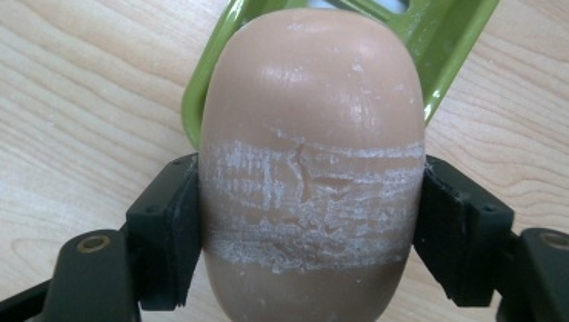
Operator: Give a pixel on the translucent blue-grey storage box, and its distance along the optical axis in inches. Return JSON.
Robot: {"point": null, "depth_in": null}
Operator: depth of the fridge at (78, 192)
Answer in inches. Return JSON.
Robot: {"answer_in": null}
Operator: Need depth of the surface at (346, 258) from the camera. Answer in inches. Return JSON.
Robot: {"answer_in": 2.6}
